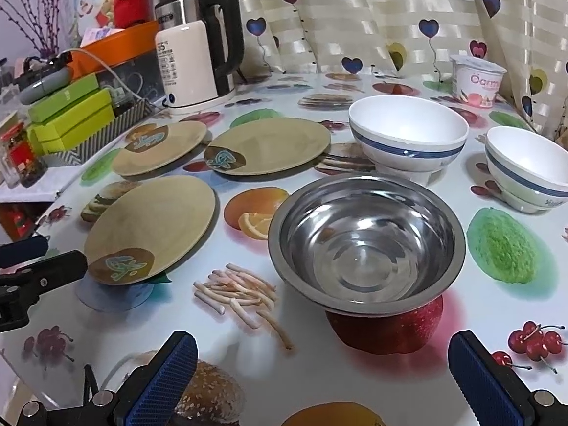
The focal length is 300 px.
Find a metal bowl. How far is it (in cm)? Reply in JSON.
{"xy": [360, 244], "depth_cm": 22.4}
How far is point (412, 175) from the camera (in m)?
0.246
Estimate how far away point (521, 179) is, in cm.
20.9
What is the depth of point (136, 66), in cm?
52.1
